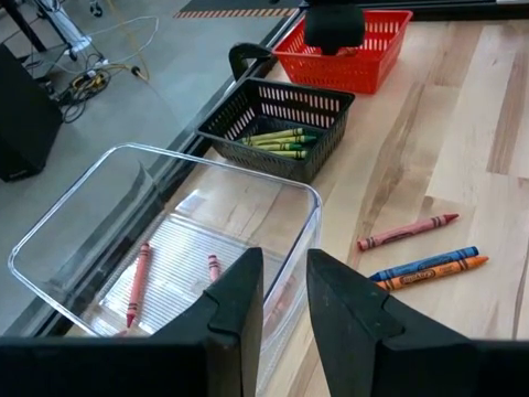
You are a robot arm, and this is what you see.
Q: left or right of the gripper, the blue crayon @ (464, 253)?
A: Right for the blue crayon @ (464, 253).
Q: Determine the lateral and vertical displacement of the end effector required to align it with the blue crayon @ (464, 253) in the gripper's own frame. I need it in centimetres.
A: It's 16.2 cm right and 8.3 cm down in the gripper's frame.
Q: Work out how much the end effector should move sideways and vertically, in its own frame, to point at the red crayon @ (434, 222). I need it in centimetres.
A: To center the red crayon @ (434, 222) on the tool axis, the gripper moves 15.1 cm right and 7.0 cm down.
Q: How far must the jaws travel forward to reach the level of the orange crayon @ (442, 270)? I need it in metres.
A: It's 0.155 m.
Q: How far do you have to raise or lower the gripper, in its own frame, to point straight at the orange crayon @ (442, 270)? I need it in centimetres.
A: Go 9.5 cm down.
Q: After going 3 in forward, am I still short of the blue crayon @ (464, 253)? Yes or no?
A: Yes.
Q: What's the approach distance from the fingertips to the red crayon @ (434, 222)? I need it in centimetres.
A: 19.5 cm.
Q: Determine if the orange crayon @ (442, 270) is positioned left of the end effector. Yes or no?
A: No.
